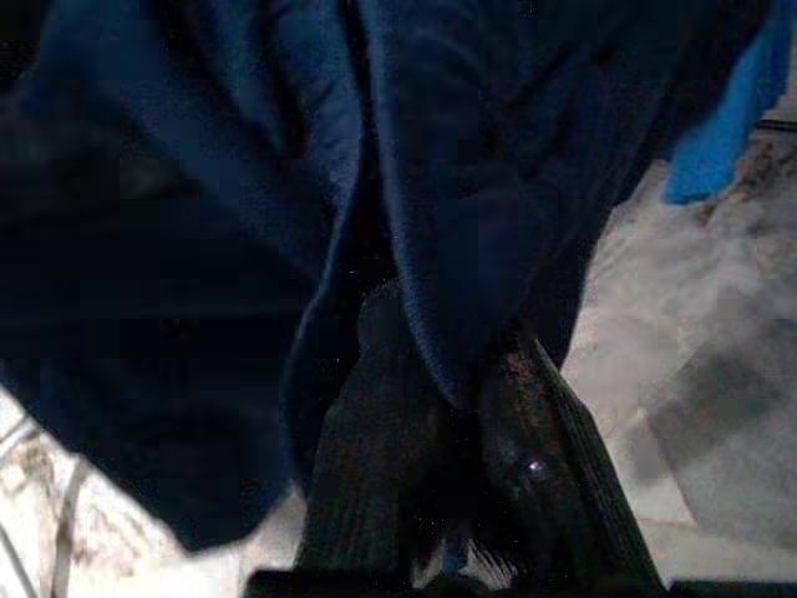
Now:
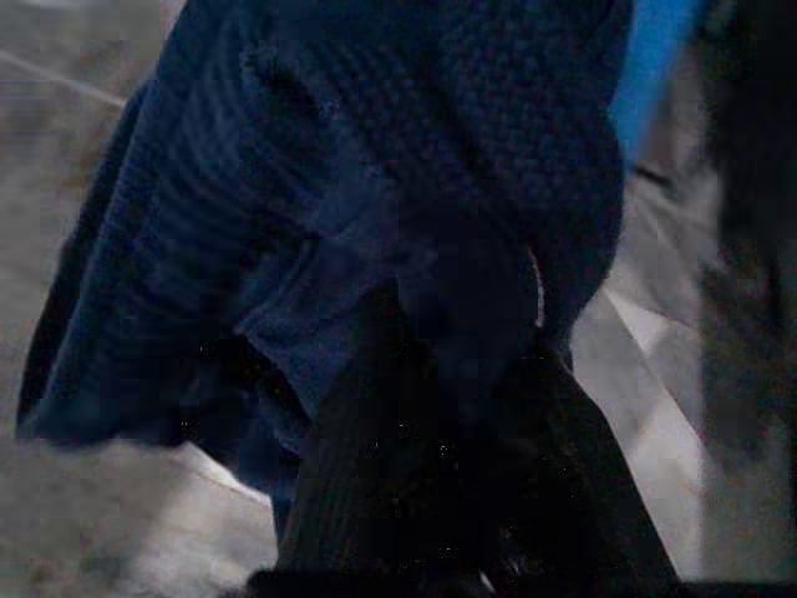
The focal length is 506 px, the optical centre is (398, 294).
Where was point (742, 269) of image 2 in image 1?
out of view
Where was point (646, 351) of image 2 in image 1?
out of view
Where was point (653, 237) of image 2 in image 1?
out of view
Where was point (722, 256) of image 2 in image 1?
out of view
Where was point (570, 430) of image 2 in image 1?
on the gripper
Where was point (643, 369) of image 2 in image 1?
out of view
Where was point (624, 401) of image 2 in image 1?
out of view
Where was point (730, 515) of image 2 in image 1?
out of view
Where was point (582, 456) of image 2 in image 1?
on the gripper
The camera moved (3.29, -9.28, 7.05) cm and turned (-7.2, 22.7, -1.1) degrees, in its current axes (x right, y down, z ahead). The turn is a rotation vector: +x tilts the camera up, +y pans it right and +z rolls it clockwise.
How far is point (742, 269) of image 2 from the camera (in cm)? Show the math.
Same point in image 1: out of view, so can't triangulate
Estimated depth ≈ 100.3 cm
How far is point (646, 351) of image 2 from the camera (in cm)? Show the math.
Same point in image 1: out of view, so can't triangulate
Estimated depth ≈ 88.2 cm
